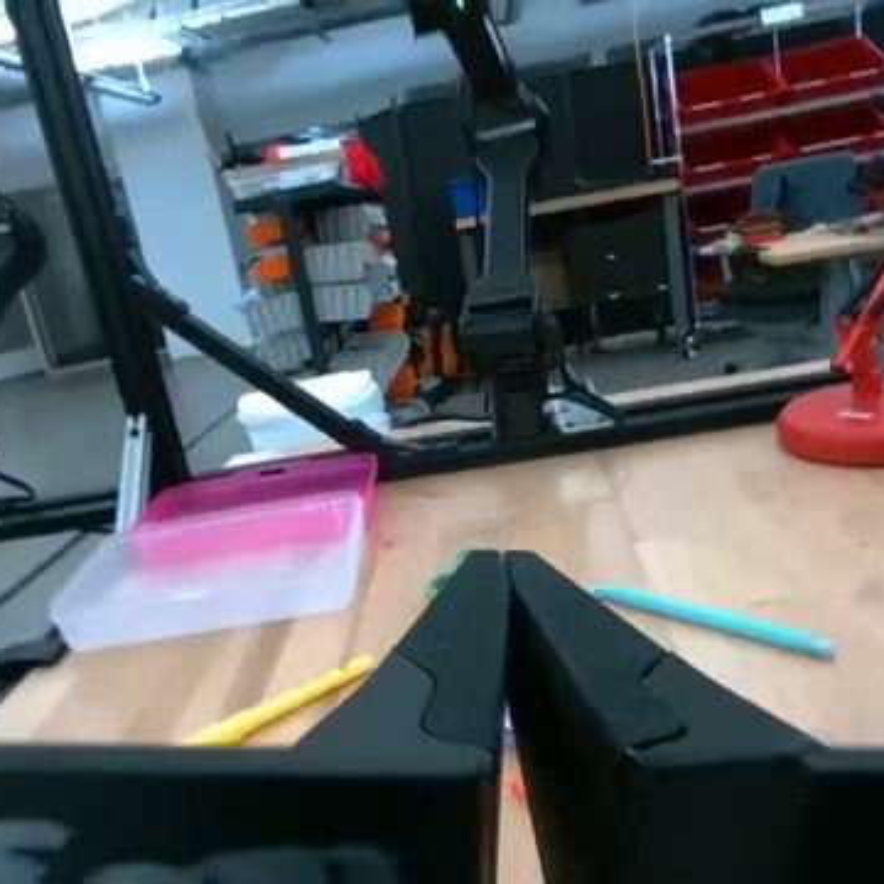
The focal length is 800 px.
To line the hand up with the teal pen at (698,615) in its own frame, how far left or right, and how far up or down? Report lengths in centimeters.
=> Move 14.4 cm right and 18.6 cm down.
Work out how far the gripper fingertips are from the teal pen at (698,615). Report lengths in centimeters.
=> Approximately 37.0 cm.
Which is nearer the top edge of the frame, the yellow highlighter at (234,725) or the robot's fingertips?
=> The robot's fingertips are nearer the top of the frame than the yellow highlighter at (234,725).
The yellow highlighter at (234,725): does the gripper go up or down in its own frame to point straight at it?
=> The gripper should go down.
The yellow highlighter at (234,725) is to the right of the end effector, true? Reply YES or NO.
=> NO
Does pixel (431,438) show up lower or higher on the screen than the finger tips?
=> Pixel (431,438) is higher in the picture.
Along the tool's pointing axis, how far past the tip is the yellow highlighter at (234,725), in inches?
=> The yellow highlighter at (234,725): 9.6 in.
